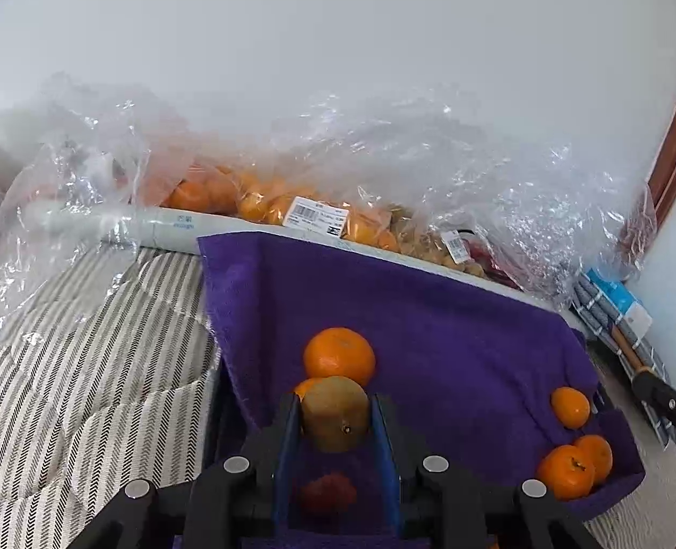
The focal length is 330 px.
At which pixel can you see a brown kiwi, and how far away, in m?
(336, 414), 0.104 m

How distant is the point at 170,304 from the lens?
0.684 feet

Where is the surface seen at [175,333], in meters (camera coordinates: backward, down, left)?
(-0.189, 0.035, 0.103)

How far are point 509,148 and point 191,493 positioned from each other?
435 millimetres

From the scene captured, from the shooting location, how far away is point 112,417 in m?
0.129

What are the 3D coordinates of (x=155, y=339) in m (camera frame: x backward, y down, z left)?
(-0.180, 0.038, 0.113)

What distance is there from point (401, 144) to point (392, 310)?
0.680 feet

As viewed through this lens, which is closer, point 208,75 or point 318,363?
point 318,363

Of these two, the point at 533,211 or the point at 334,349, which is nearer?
the point at 334,349

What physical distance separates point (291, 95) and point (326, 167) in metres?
0.095

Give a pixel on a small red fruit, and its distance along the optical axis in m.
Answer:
(328, 493), 0.116 m

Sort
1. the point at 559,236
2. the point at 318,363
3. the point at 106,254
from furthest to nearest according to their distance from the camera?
the point at 559,236
the point at 106,254
the point at 318,363

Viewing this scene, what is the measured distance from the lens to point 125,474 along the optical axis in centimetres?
10.9

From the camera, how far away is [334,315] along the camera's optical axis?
0.236m

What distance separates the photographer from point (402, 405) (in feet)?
0.626

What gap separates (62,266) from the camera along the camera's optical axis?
0.196 m

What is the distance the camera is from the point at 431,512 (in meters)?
0.060

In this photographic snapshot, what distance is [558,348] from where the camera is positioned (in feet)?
0.942

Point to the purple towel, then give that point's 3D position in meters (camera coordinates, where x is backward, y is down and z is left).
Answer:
(447, 321), at (-0.275, 0.040, -0.096)

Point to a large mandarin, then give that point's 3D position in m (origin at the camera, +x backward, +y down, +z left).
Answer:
(340, 356), at (-0.173, 0.044, -0.001)

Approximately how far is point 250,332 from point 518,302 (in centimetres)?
26.1
